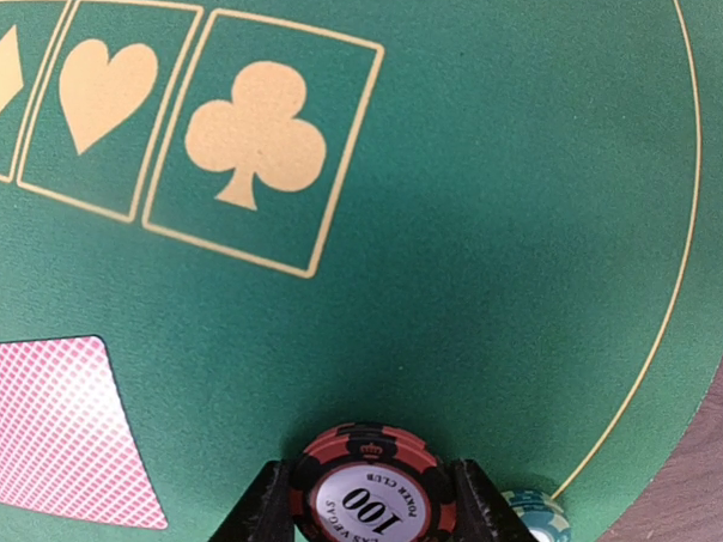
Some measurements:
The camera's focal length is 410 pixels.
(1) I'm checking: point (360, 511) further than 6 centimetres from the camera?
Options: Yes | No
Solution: Yes
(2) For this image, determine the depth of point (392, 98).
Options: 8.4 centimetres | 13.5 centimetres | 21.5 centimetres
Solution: 8.4 centimetres
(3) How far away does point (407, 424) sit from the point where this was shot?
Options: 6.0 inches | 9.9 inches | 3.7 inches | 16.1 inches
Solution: 3.7 inches
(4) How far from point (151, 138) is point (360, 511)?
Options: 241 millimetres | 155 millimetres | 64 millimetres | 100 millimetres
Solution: 100 millimetres
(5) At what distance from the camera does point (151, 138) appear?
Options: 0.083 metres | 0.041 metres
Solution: 0.083 metres
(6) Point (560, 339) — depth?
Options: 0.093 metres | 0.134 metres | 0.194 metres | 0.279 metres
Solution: 0.093 metres
